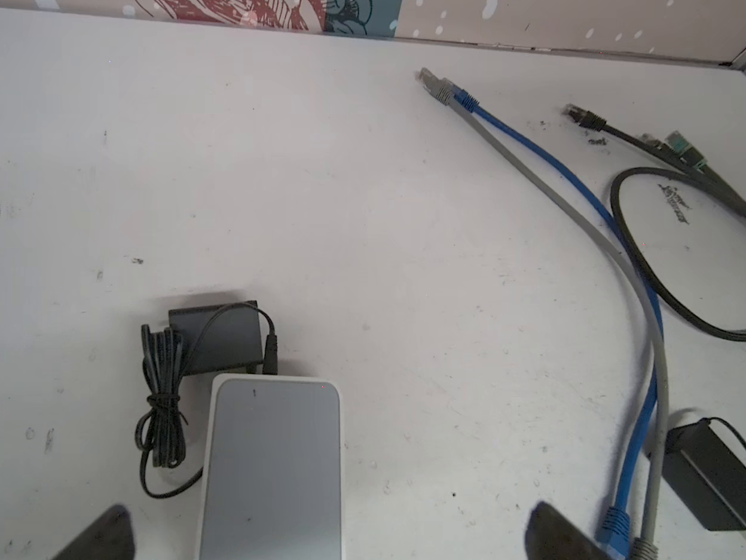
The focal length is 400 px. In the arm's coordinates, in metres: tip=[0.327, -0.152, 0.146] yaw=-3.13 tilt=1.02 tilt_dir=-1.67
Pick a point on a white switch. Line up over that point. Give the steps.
White switch: pixel (271, 501)
Where the gripper would land: (279, 540)
Gap right in the picture ~ -0.005 m
Gap up in the picture ~ 0.016 m
Picture right, in the arm's axes = (cos(yaw), sin(yaw)) = (cos(-3.13), sin(-3.13)) = (-1.000, -0.012)
Picture up, in the arm's axes = (-sin(yaw), cos(yaw)) = (0.012, -1.000)
Move = gap right * picture right + gap up * picture up = -0.005 * (-1.000, -0.012) + 0.016 * (0.012, -1.000) = (0.005, -0.016) m
New position = tip + move = (0.327, -0.152) + (0.005, -0.016) = (0.332, -0.168) m
Distance to move = sqrt(0.005**2 + (-0.016)**2) = 0.017 m
Lined up before moving (within 0.02 m)? 0.017 < 0.02, so yes
